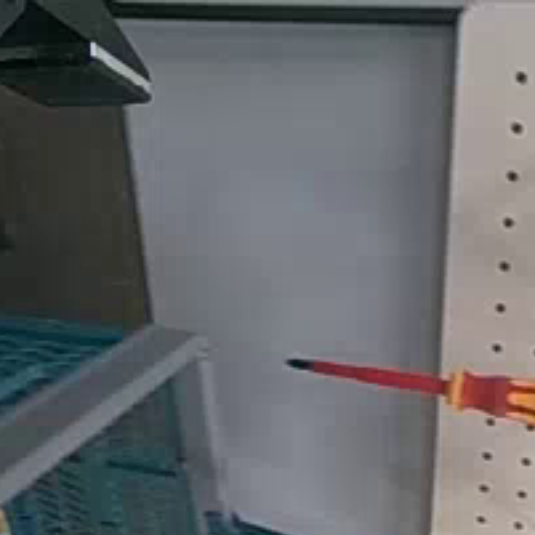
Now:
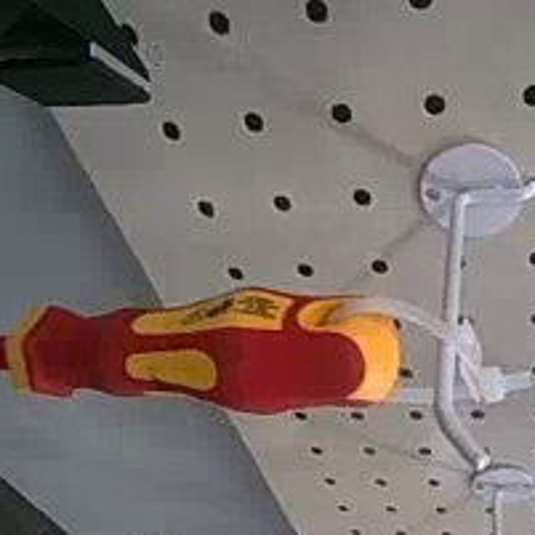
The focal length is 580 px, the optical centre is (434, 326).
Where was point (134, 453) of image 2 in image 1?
[310, 516]
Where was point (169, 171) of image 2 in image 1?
[488, 325]
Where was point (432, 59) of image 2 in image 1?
out of view
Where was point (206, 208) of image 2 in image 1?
[496, 347]
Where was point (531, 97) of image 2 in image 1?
out of view
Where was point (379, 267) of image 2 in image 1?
out of view
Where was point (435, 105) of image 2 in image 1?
out of view
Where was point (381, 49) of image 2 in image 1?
out of view
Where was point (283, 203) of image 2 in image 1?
out of view
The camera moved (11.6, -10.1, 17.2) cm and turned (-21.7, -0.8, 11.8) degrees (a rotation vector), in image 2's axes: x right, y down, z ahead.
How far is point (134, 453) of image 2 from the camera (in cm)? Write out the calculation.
Same point in image 1: (310, 516)
Lens distortion: small
With the camera's turn undone = (310, 516) rotated by (21.7, 0.8, -11.8) degrees = (342, 310)
Shift in x = 342 - 134 = 208 px
Pixels from centre = 342 - 434 = -92 px
Depth = (focal length * move right - pixels from centre * move ahead) / shift = (580 * 11.6 - (-92) * 17.2) / 208 = (6728 - (-1582.4)) / 208 = 8310.4 / 208 = 40.0 cm
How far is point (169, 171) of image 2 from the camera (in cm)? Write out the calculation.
Same point in image 1: (488, 325)
Lens distortion: small
With the camera's turn undone = (488, 325) rotated by (21.7, 0.8, -11.8) degrees = (475, 82)
Shift in x = 475 - 169 = 306 px
Pixels from centre = 475 - 434 = 41 px
Depth = (focal length * move right - pixels from centre * move ahead) / shift = (580 * 11.6 - 41 * 17.2) / 306 = (6728 - 705.2) / 306 = 6022.8 / 306 = 19.7 cm
